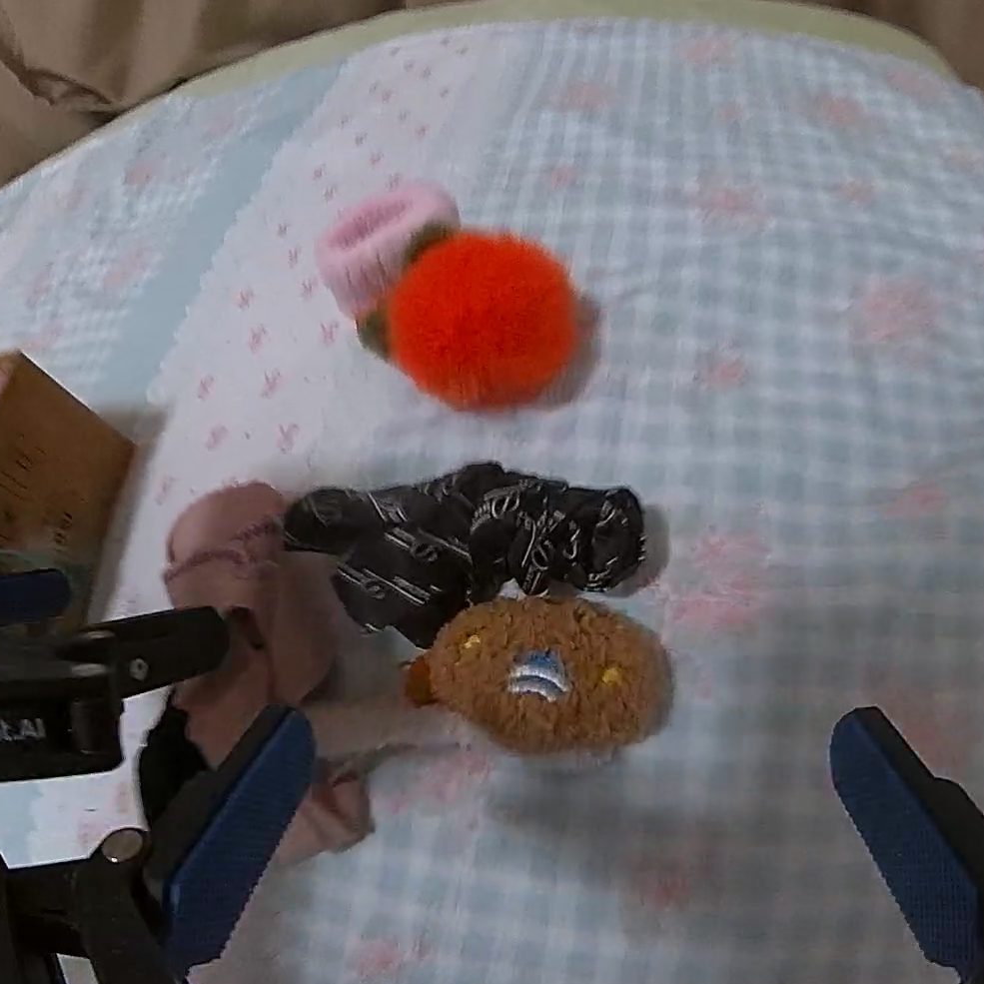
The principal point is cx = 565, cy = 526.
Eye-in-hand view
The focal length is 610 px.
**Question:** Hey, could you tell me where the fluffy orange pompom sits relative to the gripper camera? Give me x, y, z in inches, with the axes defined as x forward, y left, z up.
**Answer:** (8.1, 1.2, 2.9)

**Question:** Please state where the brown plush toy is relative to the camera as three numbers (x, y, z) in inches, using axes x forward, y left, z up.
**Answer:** (6.7, 0.2, -1.6)

